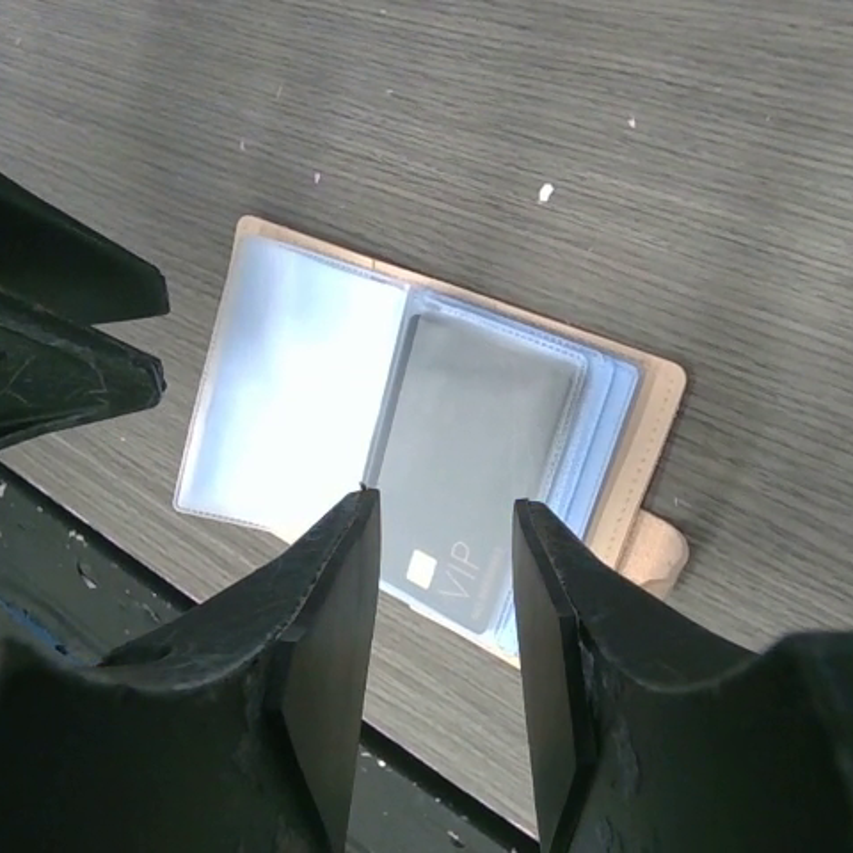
Query: How far ahead along the tool axis is the black card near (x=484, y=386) from the TCP?
(a) 68mm (b) 149mm (c) 101mm
Result: (a) 68mm
Query: So is the black card left of the fingers, or right of them?
(a) left (b) right
Result: (b) right
